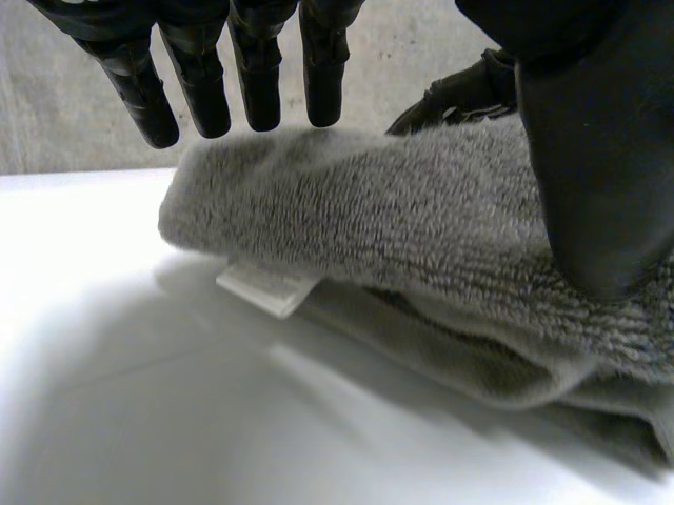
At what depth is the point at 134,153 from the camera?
60.9 centimetres

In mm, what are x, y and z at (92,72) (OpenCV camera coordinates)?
(-330, -247, 550)

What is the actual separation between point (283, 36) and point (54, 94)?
361mm

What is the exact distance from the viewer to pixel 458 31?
944 mm

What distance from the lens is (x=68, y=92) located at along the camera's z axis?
0.541 meters

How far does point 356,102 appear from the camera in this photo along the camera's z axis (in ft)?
2.724

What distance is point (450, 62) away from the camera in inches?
37.66

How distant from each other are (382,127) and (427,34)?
0.226 metres

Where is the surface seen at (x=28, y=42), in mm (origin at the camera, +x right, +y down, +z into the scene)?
(-379, -262, 503)

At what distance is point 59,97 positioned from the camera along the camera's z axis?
0.536 m

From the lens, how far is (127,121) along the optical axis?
23.31 inches

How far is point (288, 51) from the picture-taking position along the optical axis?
27.95 inches

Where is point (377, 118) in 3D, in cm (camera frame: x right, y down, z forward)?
(8.3, -29.2, 87.4)

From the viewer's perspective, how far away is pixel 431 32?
0.897m
